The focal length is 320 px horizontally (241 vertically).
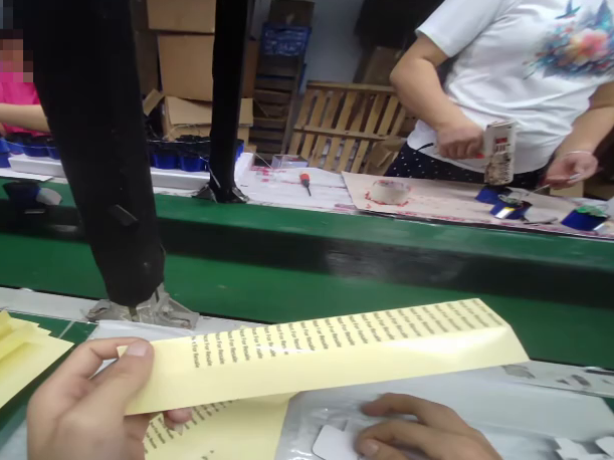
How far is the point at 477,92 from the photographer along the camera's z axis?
2.947ft

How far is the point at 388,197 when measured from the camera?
0.783 m

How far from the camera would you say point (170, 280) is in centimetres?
39.3

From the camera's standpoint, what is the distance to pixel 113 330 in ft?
0.911

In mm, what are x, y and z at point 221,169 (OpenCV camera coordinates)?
(-165, -153, 623)

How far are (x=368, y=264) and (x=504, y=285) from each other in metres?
0.194

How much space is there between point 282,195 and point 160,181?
269 mm

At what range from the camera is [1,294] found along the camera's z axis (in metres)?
0.303

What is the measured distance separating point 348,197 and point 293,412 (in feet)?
2.062

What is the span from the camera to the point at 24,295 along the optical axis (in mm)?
308

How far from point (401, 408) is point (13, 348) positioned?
0.351 meters

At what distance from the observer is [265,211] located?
66.6 cm

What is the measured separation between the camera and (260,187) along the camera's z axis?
77.2cm

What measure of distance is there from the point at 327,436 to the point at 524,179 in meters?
1.029

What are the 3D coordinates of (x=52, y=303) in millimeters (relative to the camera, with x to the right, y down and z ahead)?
(-298, 109, 304)

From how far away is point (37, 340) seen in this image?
239mm

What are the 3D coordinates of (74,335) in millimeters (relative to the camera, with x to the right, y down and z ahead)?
(-238, 141, 265)
